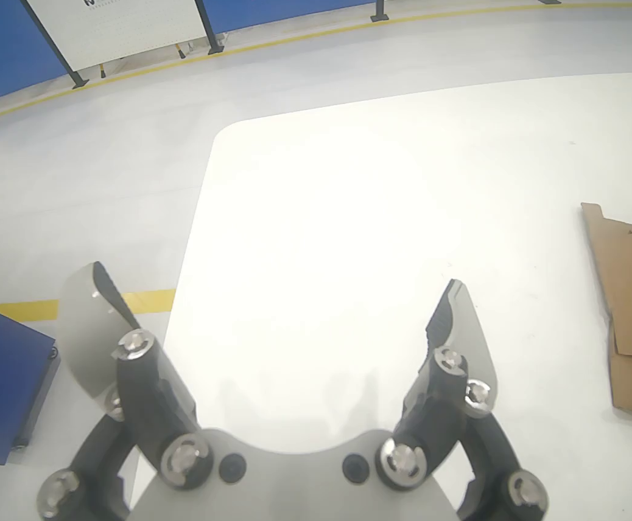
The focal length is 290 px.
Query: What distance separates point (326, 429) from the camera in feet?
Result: 0.8 feet
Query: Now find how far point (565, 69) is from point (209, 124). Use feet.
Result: 7.4 feet
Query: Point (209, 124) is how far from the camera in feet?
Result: 6.1 feet
